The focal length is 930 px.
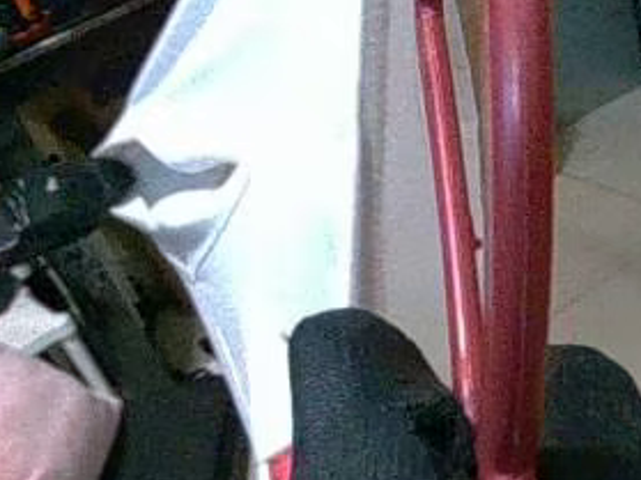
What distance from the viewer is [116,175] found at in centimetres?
36.8

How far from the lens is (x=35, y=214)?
386mm

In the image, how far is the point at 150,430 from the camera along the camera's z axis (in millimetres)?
1010

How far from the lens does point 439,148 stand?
11.2 cm

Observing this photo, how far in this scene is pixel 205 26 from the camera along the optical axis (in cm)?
29.1

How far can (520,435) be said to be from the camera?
6.4 centimetres

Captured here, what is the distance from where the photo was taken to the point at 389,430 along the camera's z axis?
0.231ft

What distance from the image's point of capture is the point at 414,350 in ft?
0.298

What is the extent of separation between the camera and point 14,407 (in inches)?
36.03
